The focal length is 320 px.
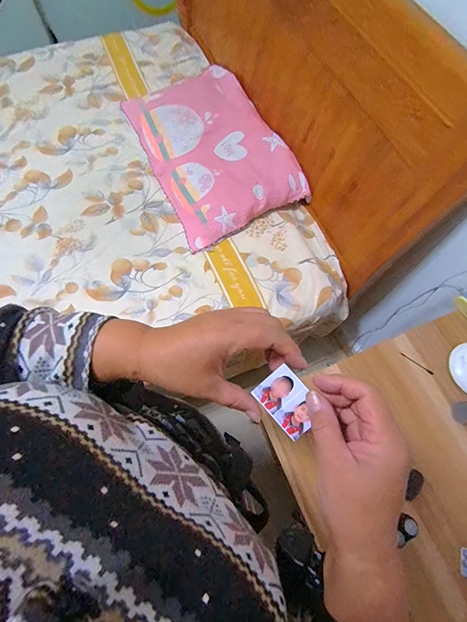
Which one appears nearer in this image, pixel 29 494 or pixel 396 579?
pixel 29 494

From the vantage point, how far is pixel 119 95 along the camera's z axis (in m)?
1.282

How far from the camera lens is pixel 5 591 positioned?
0.143 metres

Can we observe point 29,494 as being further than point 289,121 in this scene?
No

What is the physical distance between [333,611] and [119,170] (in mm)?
1284

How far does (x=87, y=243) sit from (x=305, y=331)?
29.47 inches

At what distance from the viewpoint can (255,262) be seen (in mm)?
1013

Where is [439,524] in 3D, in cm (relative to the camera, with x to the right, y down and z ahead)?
(36.8, 38.2, 57.2)

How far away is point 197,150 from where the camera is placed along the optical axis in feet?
3.597

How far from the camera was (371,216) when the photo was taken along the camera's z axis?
0.847 meters

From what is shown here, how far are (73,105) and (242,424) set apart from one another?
4.722 ft

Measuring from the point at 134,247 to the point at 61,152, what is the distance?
1.686ft

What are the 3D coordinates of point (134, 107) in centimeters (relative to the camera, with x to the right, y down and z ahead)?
(-37.8, -77.8, 122.3)

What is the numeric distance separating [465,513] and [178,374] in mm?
636

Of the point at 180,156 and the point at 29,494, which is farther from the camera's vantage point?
the point at 180,156

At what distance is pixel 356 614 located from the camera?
22.8 cm

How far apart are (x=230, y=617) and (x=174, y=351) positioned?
0.583 ft

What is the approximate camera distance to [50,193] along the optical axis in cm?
110.5

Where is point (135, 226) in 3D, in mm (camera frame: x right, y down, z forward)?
(-329, -282, 1069)

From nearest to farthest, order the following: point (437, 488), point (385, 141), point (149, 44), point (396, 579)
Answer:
point (396, 579) < point (437, 488) < point (385, 141) < point (149, 44)

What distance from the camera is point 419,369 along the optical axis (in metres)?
0.656

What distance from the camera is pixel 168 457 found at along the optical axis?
0.268 meters

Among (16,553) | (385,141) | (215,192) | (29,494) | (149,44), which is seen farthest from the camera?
(149,44)
